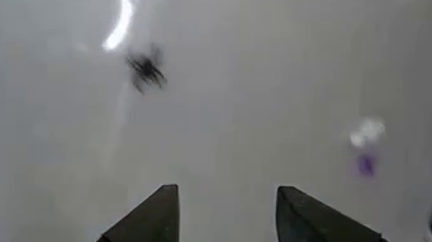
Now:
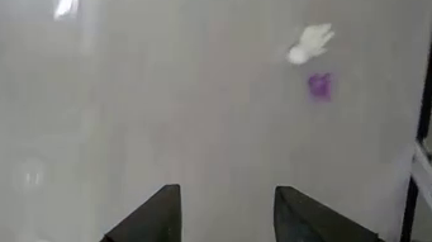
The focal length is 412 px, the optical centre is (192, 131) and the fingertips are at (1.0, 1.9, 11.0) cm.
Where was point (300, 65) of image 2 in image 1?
[355, 147]
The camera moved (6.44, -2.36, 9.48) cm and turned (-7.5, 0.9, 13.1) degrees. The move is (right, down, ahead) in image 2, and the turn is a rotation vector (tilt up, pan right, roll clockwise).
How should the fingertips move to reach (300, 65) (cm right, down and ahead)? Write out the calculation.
In image 1: (355, 147)
Lens distortion: small
Without the rotation = (355, 147) rotated by (7.5, -0.9, -13.1) degrees = (342, 57)
Shift in x = 342 - 300 = 42 px
Pixels from centre = 342 - 192 = 150 px
Depth = (focal length · move right - pixels from centre · move ahead) / shift = (412 · 6.44 - 150 · 9.48) / 42 = (2653.28 - 1422) / 42 = 1231.28 / 42 = 29.3 cm
Right of the camera = (x - centre x) · depth / focal length = (300 - 192) · 29.3 / 412 = 7.7 cm
Down from the camera = (y - centre y) · depth / focal length = (65 - 131) · 29.3 / 412 = -4.7 cm
From the fingertips = (right, down, depth) - fingertips = (7.7, -4.7, 29.3) - (1.0, 1.9, 11.0) = (6.7, -6.6, 18.3) cm
Between the fingers? no
